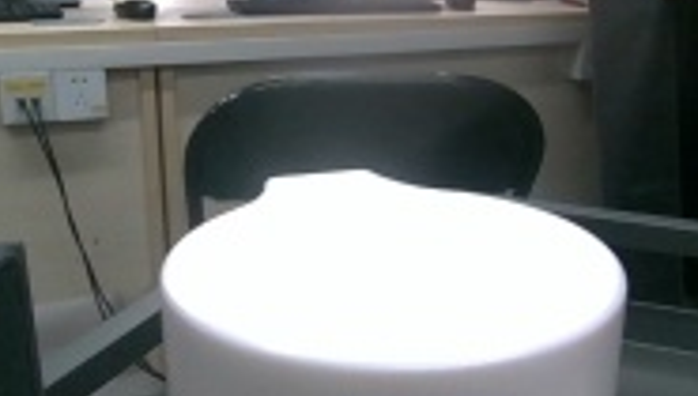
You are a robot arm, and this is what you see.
Operator: Checking: how far is the spot at pixel (x=156, y=220) from my camera right now?
Robot: Close to 5.0 ft.
Operator: From the camera, how far is the spot at pixel (x=205, y=186)?
Robot: About 3.4 ft from the camera.
Operator: Where along the depth axis is the spot at pixel (x=401, y=62), counting from the camera?
Robot: Around 5.6 ft.
Operator: how far is it the spot at pixel (x=205, y=186) to the spot at pixel (x=598, y=43)
Robot: 2.8 ft
Operator: The spot at pixel (x=620, y=16) or the spot at pixel (x=235, y=130): which one is farther away from the camera?
Robot: It would be the spot at pixel (x=620, y=16).
